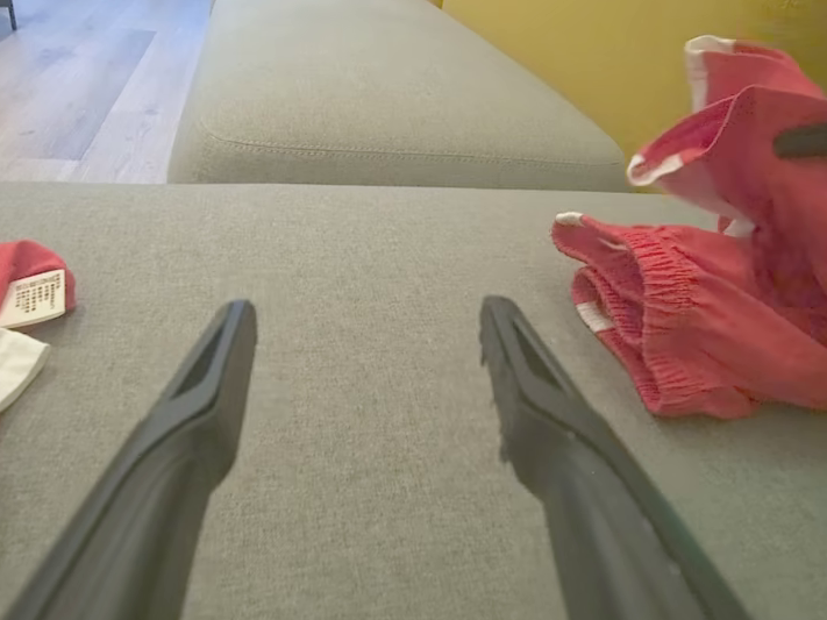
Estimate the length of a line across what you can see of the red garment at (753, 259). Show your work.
Physical span ≈ 16.4 cm
Endpoints: (740, 415), (772, 50)
Span in the image = √((772 − 740)² + (415 − 50)²) = 366 px
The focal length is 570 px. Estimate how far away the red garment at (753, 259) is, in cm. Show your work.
Depth = focal length × physical span ÷ span in the image = 570 × 16.4 ÷ 366 = 25.5 cm
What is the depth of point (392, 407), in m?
0.251
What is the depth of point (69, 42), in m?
1.973
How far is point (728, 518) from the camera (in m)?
0.226
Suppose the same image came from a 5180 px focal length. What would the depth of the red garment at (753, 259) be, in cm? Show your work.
Depth = focal length × physical span ÷ span in the image = 5180 × 16.4 ÷ 366 = 232.1 cm
